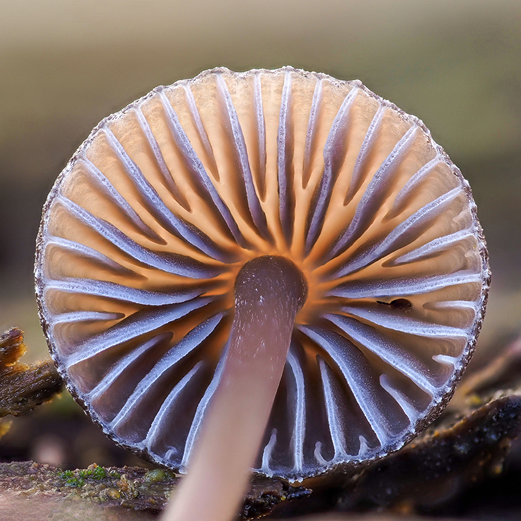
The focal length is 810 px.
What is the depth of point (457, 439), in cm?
2.4
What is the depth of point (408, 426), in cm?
2.1
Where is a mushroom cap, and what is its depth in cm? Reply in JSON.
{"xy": [247, 207], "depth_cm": 2.2}
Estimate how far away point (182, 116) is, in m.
0.02
